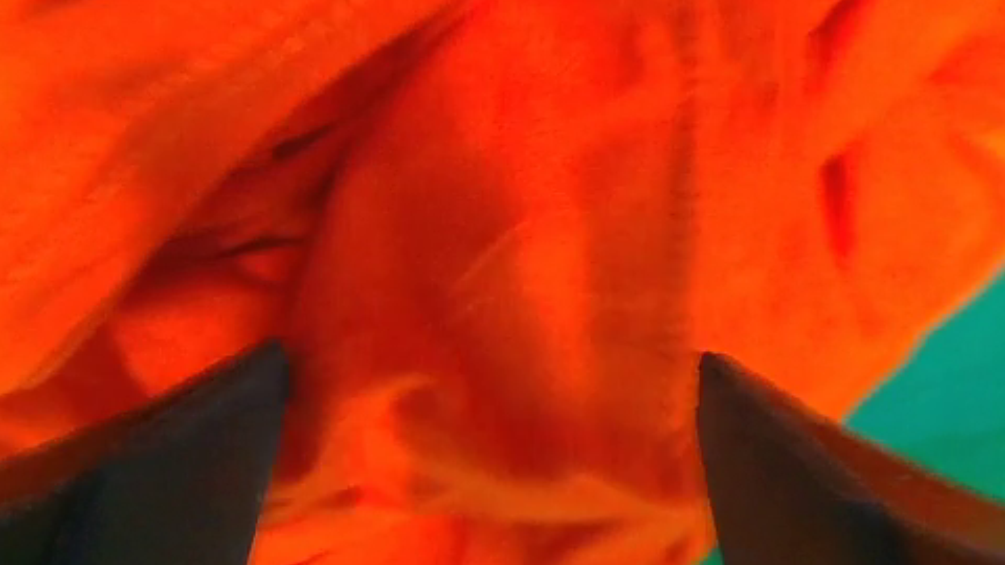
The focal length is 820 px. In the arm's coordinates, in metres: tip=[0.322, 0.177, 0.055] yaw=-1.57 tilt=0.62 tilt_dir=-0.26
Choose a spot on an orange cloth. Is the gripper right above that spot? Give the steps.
Orange cloth: at (507, 84)
Going straight down, the gripper lands at: (487, 364)
Gap right in the image ≈ 0.005 m
Gap up in the image ≈ 0.049 m
Image right, in the arm's axes = (cos(yaw), sin(yaw)) = (cos(-1.57), sin(-1.57)) = (0.001, -1.000)
Image up, in the arm's axes = (-sin(yaw), cos(yaw)) = (1.000, 0.001)
Move = gap right · image right + gap up · image up = 0.005 · (0.001, -1.000) + 0.049 · (1.000, 0.001) = (0.049, -0.005) m
New position = tip + move = (0.322, 0.177) + (0.049, -0.005) = (0.371, 0.172) m
Length of the move = √(0.049² + (-0.005)²) = 0.049 m
Lined up (within 0.02 m)? 0.049 ≥ 0.02, so no
